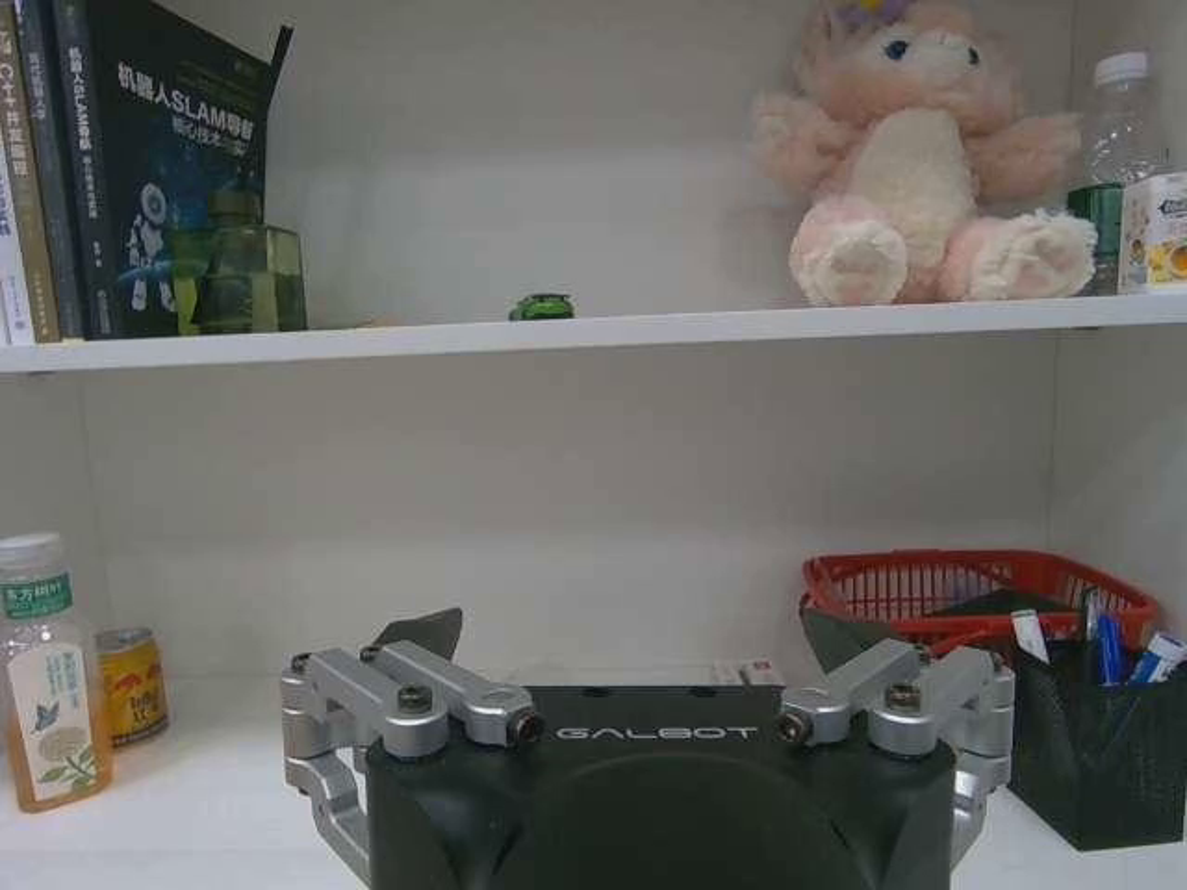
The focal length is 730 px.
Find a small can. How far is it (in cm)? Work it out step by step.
Pixel: (130, 685)
Edges: (125, 630), (140, 740)
Size in pixels = √((140 − 125)² + (740 − 630)²) = 111 px
Real size ≈ 9.7 cm
Depth = focal length × real size ÷ size in pixels = 730 × 9.7 ÷ 111 = 63.8 cm
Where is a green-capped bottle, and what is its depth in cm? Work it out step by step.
Pixel: (47, 677)
Edges: (31, 534), (66, 802)
Size in pixels = √((66 − 31)² + (802 − 534)²) = 270 px
Real size ≈ 20.7 cm
Depth = focal length × real size ÷ size in pixels = 730 × 20.7 ÷ 270 = 56.0 cm
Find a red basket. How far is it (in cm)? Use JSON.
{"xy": [974, 584], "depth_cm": 71.5}
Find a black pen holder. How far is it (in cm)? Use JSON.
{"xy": [1095, 751], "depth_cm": 45.3}
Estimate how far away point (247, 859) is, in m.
0.478
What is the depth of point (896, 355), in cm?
69.7
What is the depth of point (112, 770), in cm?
58.5
